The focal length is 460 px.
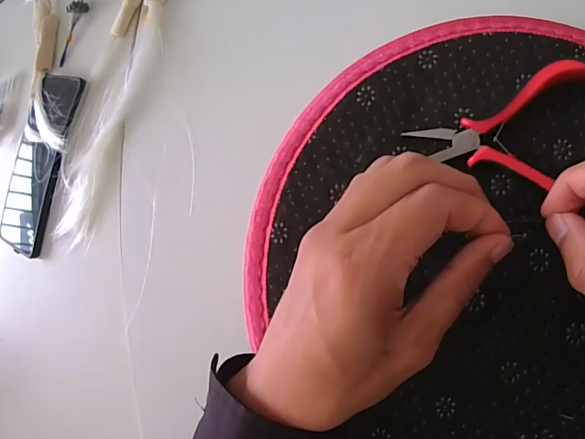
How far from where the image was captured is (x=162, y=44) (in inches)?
13.26

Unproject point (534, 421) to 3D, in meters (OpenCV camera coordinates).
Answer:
(0.124, 0.105, 0.196)

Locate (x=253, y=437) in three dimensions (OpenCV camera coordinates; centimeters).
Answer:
(-2.0, 9.4, 18.3)

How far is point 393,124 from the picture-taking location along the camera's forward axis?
0.248m

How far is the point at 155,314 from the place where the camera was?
312mm

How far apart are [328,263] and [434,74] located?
144 mm

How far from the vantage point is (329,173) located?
0.256 m

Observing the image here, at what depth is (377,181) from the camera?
0.579 ft

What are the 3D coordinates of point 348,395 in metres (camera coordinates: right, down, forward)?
(0.021, 0.070, 0.172)

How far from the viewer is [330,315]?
158 millimetres

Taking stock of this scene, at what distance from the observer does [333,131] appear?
0.260m

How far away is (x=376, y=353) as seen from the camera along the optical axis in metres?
0.165

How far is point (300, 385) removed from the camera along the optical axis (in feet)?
0.570
